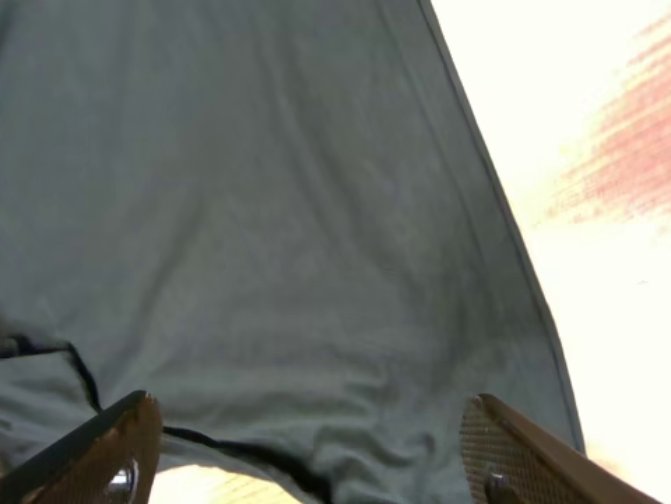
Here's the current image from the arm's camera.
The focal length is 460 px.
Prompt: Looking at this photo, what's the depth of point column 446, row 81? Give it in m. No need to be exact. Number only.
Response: 0.22

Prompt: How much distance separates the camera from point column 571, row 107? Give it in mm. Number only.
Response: 205

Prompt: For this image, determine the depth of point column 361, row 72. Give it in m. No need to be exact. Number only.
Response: 0.23

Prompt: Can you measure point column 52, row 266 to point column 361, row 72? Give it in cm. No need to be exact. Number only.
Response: 31

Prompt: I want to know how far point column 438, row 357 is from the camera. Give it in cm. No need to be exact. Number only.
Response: 27

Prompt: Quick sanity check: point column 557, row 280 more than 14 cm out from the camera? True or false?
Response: true

